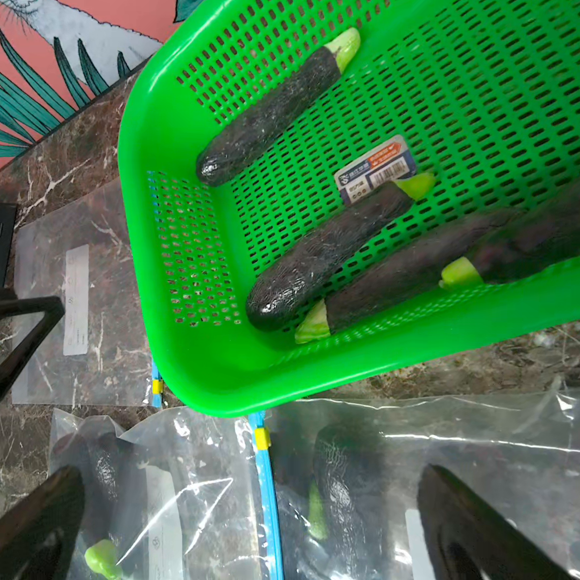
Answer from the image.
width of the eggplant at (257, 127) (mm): 30
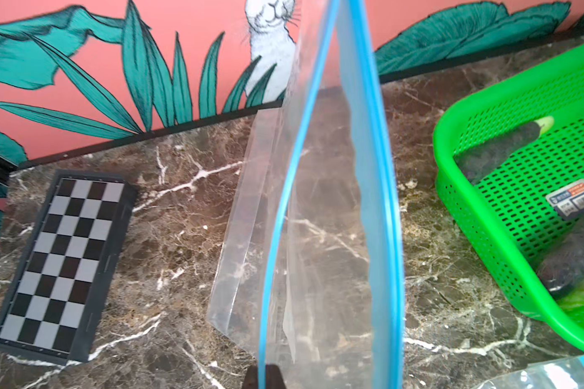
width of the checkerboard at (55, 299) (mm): 130
